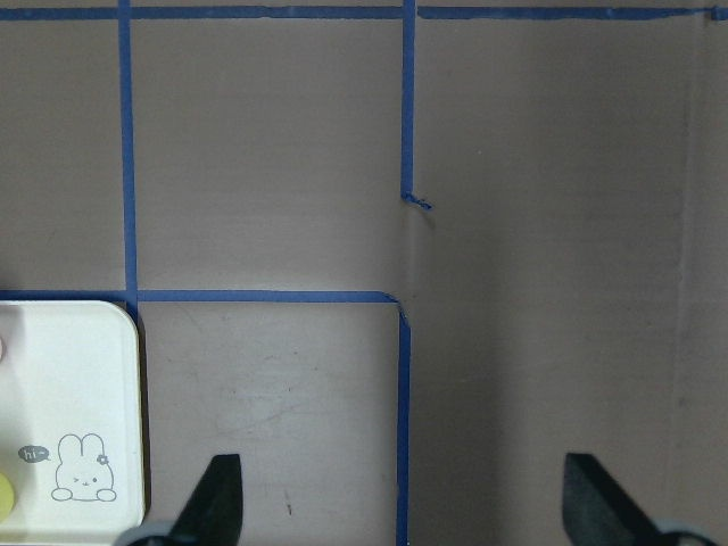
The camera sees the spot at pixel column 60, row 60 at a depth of 44.7 centimeters.
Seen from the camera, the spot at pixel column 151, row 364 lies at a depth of 46.7 centimeters.
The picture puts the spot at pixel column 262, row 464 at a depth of 47.3 centimeters.
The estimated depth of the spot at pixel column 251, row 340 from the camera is 46.5 centimeters.
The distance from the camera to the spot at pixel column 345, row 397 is 46.8 centimeters.
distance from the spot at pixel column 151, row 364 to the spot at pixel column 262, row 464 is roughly 13.3 centimeters
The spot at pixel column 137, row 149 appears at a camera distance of 45.3 centimeters.
